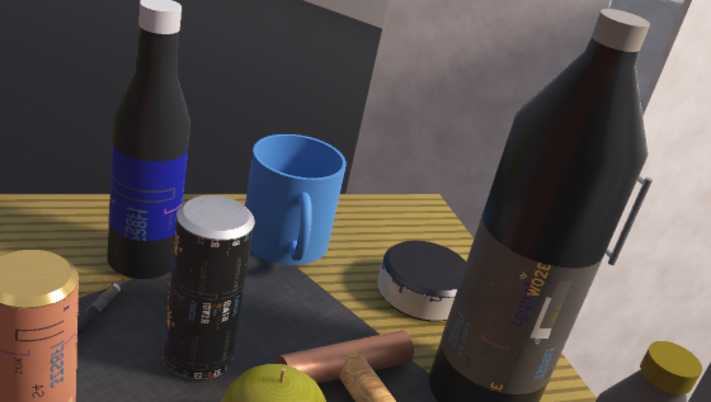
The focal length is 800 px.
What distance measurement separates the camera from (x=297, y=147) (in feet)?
2.53

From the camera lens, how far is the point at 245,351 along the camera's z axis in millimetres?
628

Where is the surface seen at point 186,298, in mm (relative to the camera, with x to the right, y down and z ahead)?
(-117, 68, 552)

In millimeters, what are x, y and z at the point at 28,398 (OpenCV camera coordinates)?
(-193, 117, 466)

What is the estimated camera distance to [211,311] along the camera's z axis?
0.56 m

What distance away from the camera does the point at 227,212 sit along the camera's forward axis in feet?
1.80

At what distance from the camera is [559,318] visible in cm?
55.8

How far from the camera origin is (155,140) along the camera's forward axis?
0.61m

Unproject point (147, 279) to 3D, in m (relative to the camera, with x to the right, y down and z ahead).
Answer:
(-0.178, 0.067, 0.681)

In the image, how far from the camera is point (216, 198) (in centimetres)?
56.0

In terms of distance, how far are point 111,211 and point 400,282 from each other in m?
0.25

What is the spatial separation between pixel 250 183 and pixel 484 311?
264 mm

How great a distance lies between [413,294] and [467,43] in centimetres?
93.5

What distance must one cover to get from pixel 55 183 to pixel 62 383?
1589 mm

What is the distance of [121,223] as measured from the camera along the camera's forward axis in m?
0.66

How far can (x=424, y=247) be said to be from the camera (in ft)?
2.47
